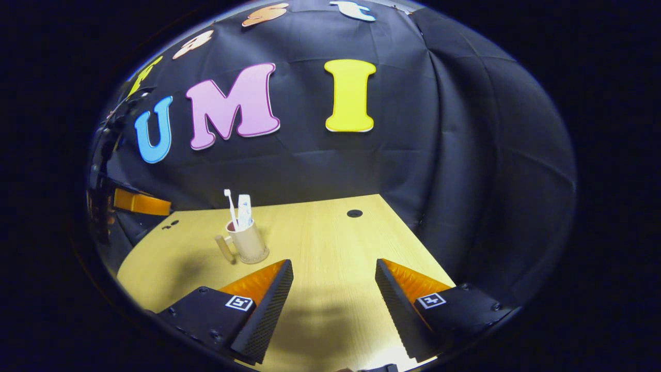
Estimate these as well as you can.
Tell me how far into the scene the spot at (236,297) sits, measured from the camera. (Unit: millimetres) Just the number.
66

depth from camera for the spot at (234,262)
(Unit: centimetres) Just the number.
33.3

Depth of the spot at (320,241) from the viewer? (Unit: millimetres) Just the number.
423

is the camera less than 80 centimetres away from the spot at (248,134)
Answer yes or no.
Yes

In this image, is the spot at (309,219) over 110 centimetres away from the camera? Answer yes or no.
No

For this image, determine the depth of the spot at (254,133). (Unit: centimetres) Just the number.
48.6

